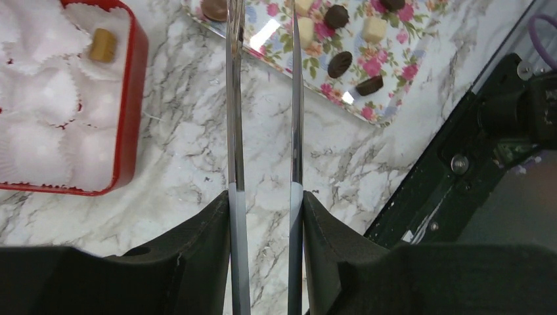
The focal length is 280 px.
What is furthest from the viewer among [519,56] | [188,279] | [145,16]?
[519,56]

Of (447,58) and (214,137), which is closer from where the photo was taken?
(214,137)

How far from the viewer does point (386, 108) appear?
38.1cm

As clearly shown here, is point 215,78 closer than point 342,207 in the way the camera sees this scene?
Yes

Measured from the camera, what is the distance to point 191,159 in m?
0.33

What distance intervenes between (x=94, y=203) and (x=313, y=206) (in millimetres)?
294

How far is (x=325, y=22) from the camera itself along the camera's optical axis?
0.35 m

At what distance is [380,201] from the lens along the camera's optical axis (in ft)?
1.28

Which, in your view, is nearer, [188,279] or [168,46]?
[188,279]

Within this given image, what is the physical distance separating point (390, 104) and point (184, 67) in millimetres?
265

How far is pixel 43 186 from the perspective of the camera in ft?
0.90

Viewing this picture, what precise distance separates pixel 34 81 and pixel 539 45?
0.67 meters

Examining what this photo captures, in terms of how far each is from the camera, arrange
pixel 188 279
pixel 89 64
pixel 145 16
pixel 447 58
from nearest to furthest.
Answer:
pixel 188 279
pixel 89 64
pixel 145 16
pixel 447 58

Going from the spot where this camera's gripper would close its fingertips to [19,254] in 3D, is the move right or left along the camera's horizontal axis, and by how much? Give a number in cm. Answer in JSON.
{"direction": "left", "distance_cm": 2.4}

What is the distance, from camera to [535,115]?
1.033ft

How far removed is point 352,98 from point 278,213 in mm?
177

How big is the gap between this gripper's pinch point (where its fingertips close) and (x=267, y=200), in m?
0.21

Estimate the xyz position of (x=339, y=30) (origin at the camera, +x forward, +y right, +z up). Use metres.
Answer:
(0.361, 0.075, 0.166)

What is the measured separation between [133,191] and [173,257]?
0.958 ft

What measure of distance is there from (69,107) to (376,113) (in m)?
0.35

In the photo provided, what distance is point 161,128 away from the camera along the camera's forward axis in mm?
323

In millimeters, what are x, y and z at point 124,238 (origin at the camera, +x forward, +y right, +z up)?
(319, -177, -88)

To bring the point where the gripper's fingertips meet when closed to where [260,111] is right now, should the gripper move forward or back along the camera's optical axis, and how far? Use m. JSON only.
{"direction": "forward", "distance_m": 0.198}

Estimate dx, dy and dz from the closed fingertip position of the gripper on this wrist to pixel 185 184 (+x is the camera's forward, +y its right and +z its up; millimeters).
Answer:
(183, -104, -9)

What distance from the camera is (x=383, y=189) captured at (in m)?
0.39

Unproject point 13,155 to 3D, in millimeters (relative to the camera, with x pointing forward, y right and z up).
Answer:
(286, -271, 5)

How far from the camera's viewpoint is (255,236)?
0.35 m
